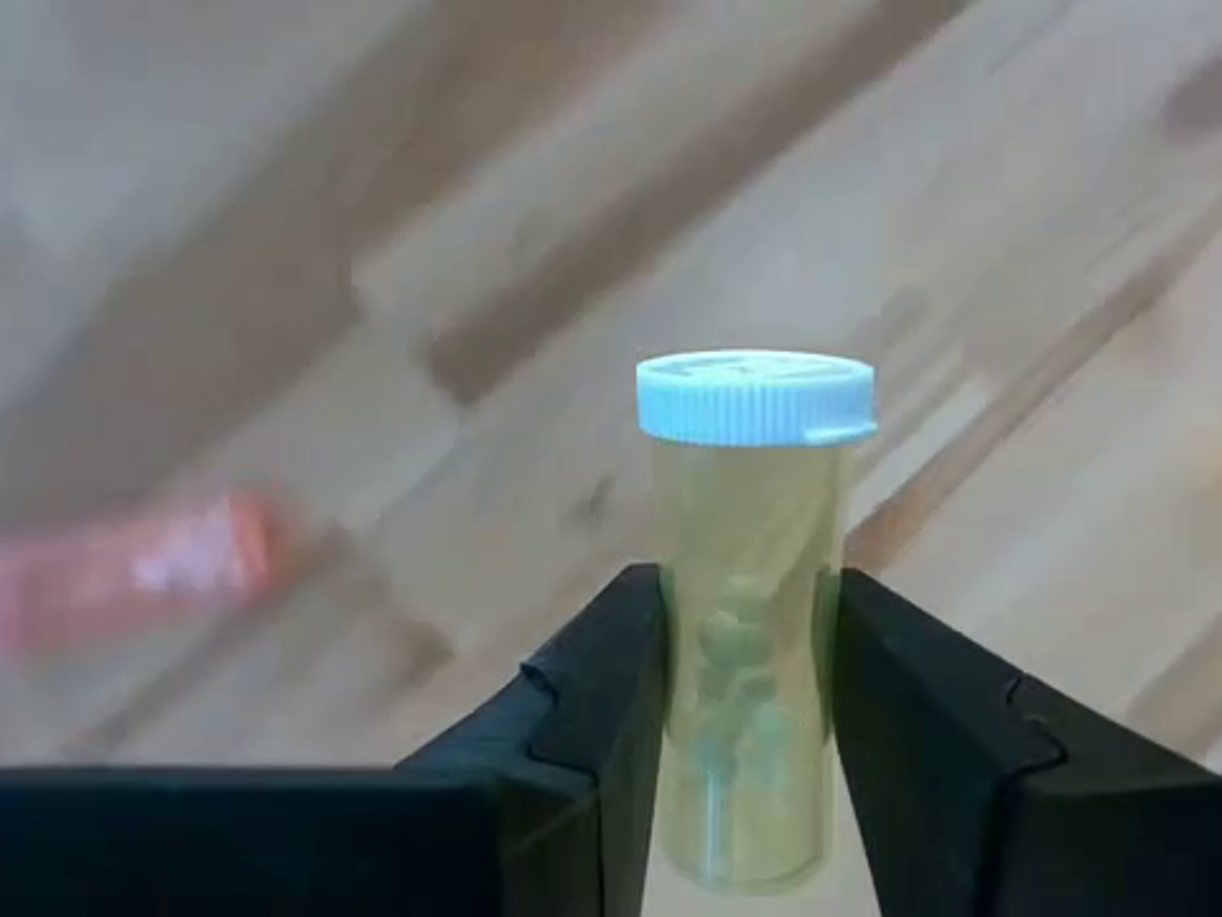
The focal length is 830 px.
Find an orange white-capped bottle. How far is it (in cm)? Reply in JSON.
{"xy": [19, 597], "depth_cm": 19.3}
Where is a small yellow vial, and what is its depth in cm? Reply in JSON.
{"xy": [754, 416], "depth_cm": 8.7}
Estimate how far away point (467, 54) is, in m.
0.205
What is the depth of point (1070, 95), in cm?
23.3
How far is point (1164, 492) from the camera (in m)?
0.241
